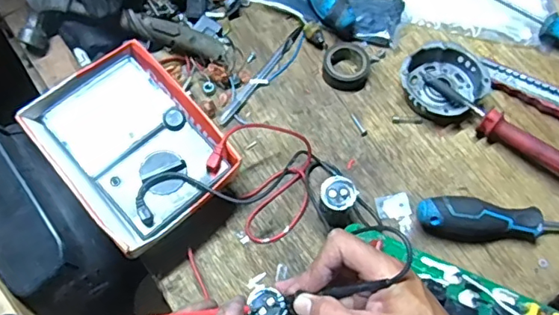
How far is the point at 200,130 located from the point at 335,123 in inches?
5.86

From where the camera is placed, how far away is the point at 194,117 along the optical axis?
1.582 ft

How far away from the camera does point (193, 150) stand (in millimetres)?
468

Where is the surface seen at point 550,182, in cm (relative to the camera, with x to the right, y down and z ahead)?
(26.9, 2.5, 52.5)

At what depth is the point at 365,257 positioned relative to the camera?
37.8 cm

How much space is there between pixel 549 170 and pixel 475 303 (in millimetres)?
165

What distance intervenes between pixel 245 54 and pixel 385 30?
6.19 inches

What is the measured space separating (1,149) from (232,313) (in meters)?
0.250

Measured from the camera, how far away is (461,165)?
1.747ft

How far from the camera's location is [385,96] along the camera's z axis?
22.37 inches

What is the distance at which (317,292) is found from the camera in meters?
0.393

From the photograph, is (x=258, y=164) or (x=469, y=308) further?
(x=258, y=164)

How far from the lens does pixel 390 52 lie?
0.591 meters

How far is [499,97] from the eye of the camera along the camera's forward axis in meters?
0.569

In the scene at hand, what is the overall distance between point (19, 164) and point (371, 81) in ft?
1.180

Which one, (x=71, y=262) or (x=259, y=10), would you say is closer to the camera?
(x=71, y=262)

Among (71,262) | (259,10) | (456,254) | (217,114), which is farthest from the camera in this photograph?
(259,10)

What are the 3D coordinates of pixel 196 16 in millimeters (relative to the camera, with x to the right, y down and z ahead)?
(-94, -159, 596)

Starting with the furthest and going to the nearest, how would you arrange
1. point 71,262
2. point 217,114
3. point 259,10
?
1. point 259,10
2. point 217,114
3. point 71,262

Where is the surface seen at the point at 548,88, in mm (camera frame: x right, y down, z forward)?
(280, -72, 554)

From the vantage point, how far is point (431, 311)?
36.2cm

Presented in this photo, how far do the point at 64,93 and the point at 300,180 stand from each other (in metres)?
0.235
